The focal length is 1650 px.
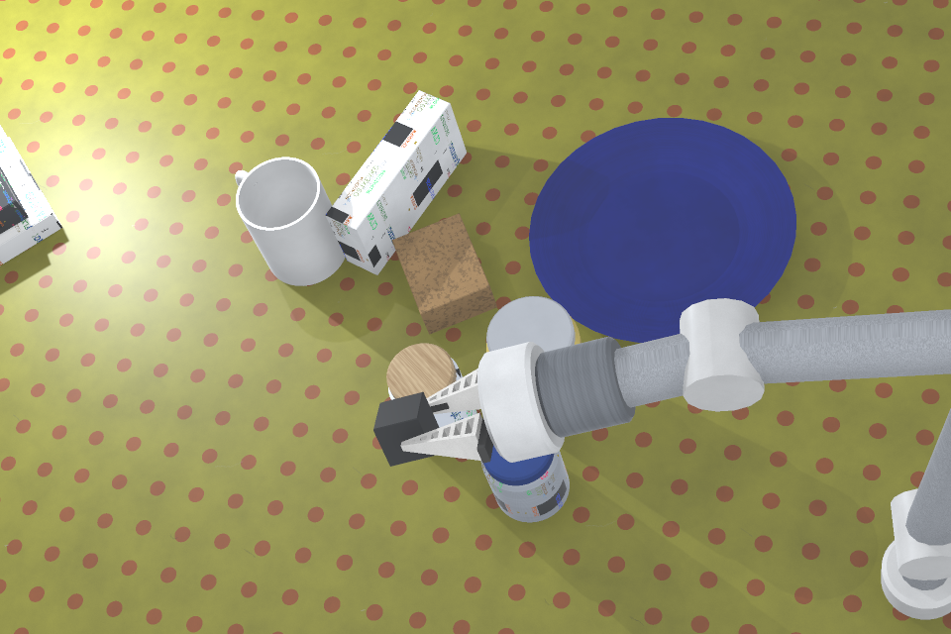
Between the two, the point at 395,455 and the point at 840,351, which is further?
the point at 395,455

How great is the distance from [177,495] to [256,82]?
50.6 centimetres

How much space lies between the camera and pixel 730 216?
165.9 cm

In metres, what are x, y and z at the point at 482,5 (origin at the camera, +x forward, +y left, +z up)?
(1.863, -0.008, 0.351)

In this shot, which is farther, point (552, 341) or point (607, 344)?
point (552, 341)

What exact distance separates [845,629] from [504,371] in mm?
480

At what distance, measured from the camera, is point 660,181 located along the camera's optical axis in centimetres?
169.5

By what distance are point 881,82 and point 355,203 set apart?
0.558m

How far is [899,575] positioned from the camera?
1.413 meters

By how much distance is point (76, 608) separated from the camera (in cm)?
158.5

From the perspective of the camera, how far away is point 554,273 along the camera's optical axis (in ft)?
5.412

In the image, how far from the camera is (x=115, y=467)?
1655 mm

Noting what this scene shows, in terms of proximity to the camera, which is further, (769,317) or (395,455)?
(769,317)

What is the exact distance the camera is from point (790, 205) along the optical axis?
5.355ft

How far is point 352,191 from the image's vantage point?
165.7 centimetres

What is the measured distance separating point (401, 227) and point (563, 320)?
0.266 m

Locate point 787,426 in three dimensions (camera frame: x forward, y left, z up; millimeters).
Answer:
(1539, -290, -102)

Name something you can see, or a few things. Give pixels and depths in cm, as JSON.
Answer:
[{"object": "box", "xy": [444, 273], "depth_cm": 164.3}]
